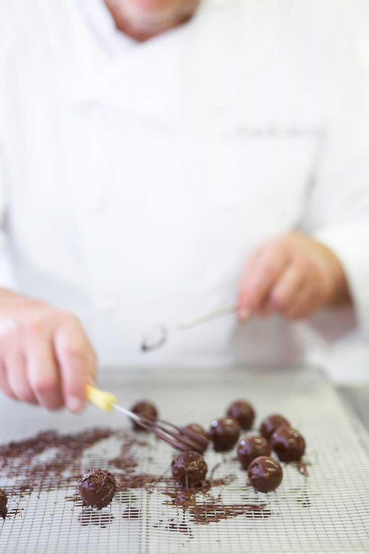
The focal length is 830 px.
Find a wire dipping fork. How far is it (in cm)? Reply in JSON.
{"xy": [149, 425], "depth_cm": 64.4}
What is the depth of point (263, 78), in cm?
83.8
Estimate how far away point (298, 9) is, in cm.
84.6
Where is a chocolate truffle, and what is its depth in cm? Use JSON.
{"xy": [97, 487], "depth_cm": 54.4}
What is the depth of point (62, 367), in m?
0.610
